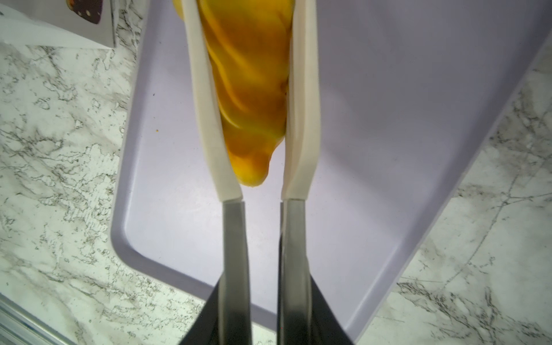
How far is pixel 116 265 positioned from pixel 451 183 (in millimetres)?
339

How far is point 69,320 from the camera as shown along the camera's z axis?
0.246 meters

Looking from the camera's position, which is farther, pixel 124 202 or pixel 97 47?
pixel 124 202

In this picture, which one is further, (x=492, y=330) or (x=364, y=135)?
(x=492, y=330)

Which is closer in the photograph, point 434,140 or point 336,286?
point 434,140

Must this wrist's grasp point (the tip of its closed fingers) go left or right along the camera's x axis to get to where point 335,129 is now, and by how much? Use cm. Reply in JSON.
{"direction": "right", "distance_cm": 5.7}

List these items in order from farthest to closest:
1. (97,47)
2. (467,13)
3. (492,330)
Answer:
(492,330)
(97,47)
(467,13)

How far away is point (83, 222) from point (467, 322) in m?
0.406

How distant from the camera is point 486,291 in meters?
0.179

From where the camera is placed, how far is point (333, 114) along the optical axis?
157 mm

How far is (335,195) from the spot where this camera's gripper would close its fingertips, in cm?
10.1

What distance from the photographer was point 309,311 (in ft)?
0.206

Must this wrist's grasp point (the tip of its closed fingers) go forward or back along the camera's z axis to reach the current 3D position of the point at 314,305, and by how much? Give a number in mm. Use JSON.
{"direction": "back", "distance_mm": 26}

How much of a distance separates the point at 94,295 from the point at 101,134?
188mm

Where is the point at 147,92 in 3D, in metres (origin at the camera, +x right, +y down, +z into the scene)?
(-0.107, -0.060, 0.171)

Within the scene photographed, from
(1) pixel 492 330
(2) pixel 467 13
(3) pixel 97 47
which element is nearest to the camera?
(2) pixel 467 13

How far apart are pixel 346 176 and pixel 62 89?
273mm

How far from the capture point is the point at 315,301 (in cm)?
7.0

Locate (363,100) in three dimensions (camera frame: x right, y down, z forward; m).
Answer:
(0.076, -0.048, 0.152)

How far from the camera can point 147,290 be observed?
22.2 centimetres

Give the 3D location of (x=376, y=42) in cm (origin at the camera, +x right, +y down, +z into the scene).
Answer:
(8.1, -8.6, 14.3)

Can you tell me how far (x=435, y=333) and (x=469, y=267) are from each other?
74mm

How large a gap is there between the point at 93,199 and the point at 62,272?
0.356ft

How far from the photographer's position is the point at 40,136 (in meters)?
0.195

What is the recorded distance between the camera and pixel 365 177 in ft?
0.541

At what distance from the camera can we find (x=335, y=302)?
0.636 ft

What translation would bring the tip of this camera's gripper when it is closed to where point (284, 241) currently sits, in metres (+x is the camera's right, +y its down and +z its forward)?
(0.007, -0.027, -0.032)
